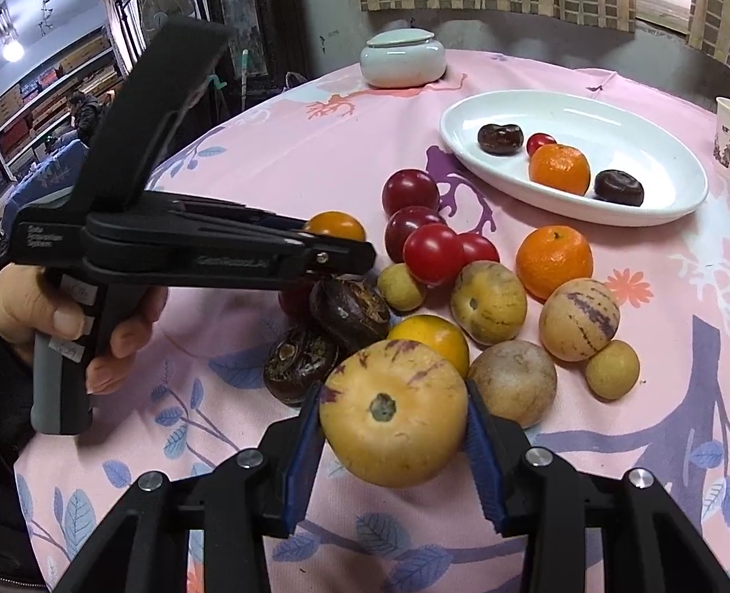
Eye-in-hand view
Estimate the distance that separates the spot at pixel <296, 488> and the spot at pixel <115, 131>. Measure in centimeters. 12.6
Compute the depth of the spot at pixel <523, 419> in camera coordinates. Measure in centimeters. 12.5
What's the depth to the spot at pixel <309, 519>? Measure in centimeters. 12.9
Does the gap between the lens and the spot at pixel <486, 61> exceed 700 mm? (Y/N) N
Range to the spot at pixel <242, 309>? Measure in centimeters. 22.2
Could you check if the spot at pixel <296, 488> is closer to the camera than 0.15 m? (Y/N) Y
